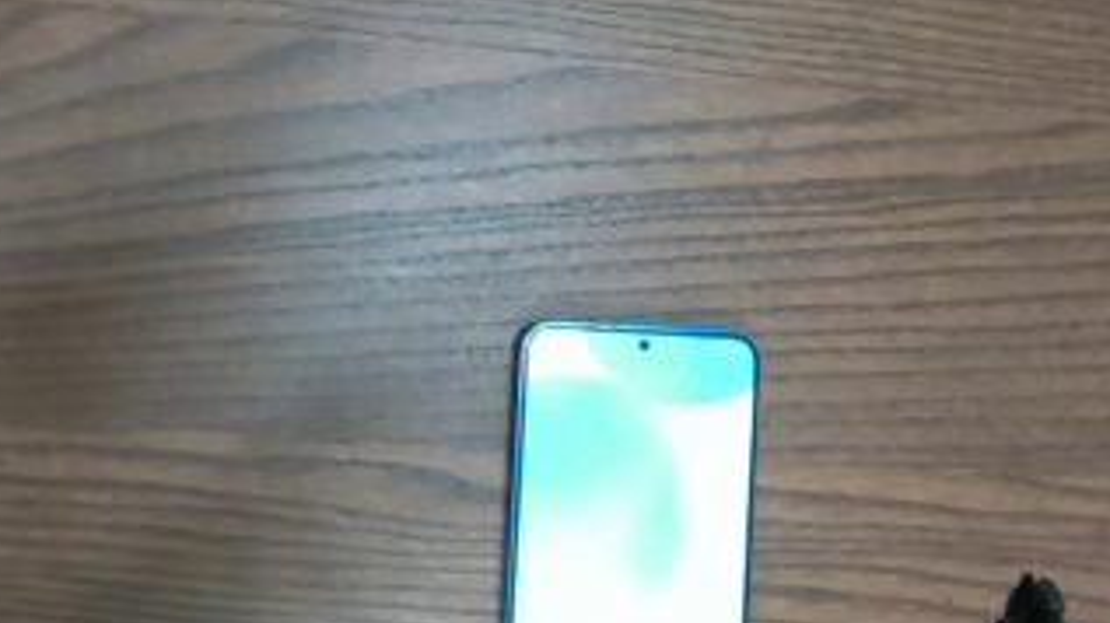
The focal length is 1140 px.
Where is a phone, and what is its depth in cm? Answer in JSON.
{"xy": [639, 393], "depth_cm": 34.4}
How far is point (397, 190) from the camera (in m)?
0.342
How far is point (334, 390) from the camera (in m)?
0.337
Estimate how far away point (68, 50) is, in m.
0.327
